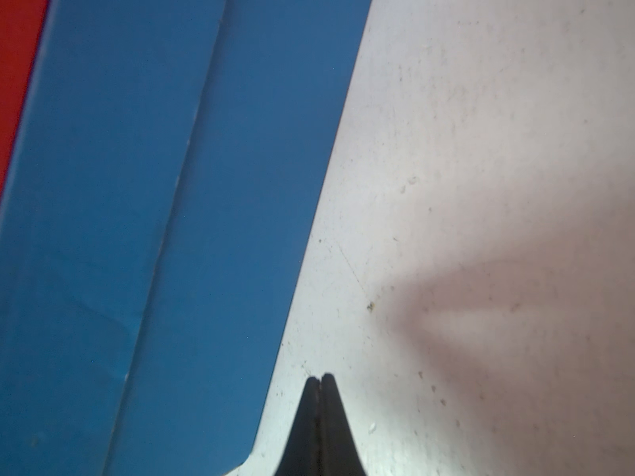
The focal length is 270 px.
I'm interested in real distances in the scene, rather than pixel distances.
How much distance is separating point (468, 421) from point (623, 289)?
6.2 cm

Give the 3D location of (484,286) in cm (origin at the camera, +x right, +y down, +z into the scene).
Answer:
(6.3, 1.7, 9.8)

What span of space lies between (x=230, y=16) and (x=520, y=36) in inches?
4.53

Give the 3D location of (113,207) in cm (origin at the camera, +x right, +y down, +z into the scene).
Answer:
(-6.6, -0.9, 8.8)

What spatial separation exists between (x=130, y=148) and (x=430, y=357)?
0.424 ft

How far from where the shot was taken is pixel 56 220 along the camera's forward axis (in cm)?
8.0

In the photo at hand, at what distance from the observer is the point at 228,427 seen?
0.144 m

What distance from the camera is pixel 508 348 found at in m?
0.090

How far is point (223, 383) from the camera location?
13.5 cm

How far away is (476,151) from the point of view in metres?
0.108

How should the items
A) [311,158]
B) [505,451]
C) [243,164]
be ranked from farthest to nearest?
[311,158] > [243,164] > [505,451]

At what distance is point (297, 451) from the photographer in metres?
0.064

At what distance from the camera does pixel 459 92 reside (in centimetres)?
11.7

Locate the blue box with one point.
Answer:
(161,248)

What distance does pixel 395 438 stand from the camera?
0.109m

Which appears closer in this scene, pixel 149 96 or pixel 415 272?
pixel 149 96

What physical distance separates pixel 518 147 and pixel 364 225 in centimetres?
7.0

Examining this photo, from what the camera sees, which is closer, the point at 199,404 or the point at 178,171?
the point at 178,171
